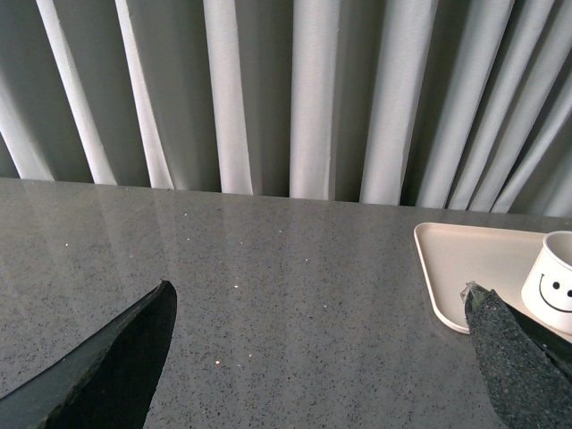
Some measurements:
Question: Based on this photo, what's the distance between point (139, 219) and point (110, 68)? Measure in cm.
Answer: 25.7

Question: Is the camera more than 50 cm away from point (338, 352)?
Answer: Nope

Question: What is the distance between the camera and point (139, 219)? Measure in cm.
Answer: 59.3

Question: Point (222, 226) is it farther from camera than point (113, 310)?
Answer: Yep

Question: Find the distance between point (461, 251) and the camera. Measure in cm.
Answer: 52.8

